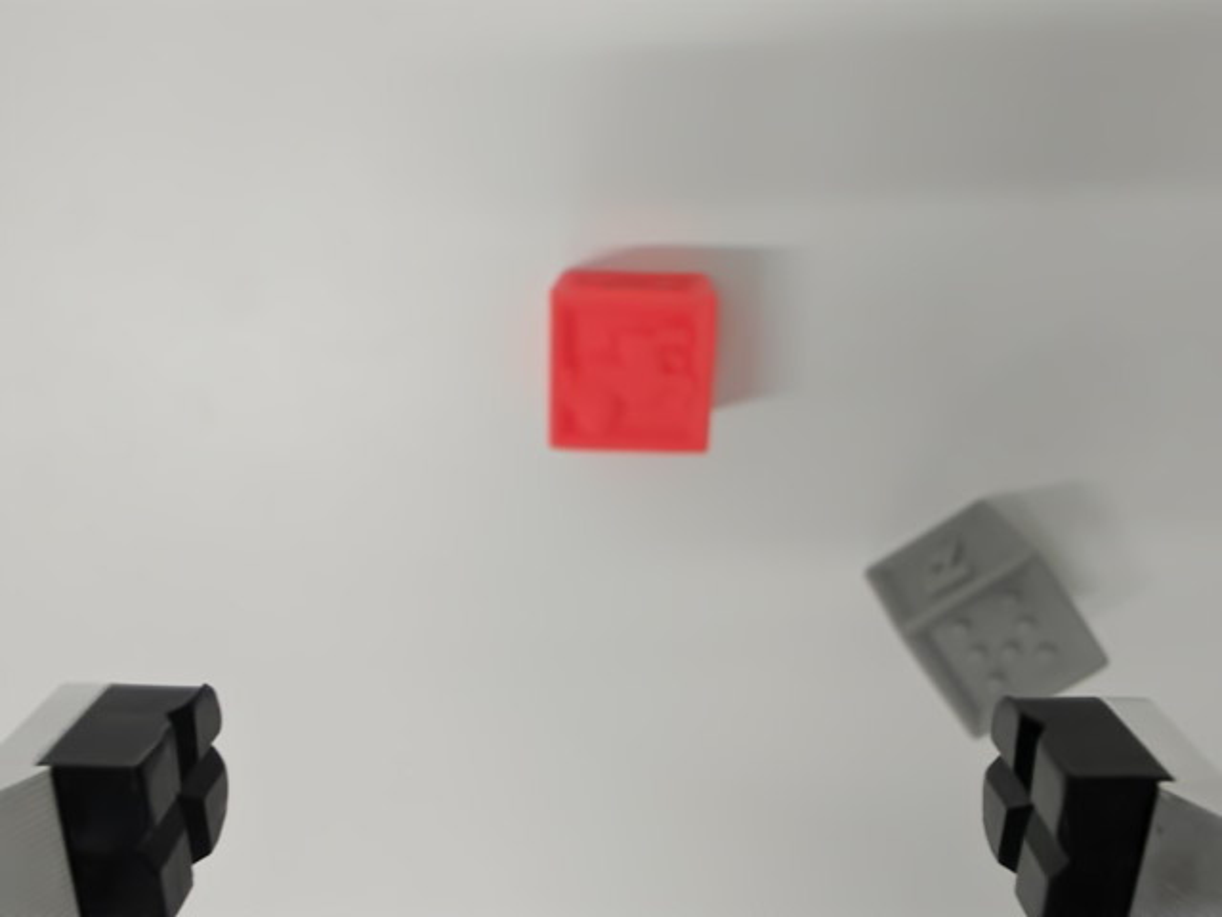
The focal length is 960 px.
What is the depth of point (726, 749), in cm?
41.5
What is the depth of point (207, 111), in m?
0.34
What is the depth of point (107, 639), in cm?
40.5
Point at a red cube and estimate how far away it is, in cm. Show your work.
Position in the image: (634, 335)
Opposite edges: (553, 359), (713, 362)
Apparent size = √((713 - 553)² + (362 - 359)²) = 160 px
Actual size ≈ 5.3 cm
Distance from the camera = focal length × actual size / apparent size = 960 × 5.3 / 160 = 31.8 cm
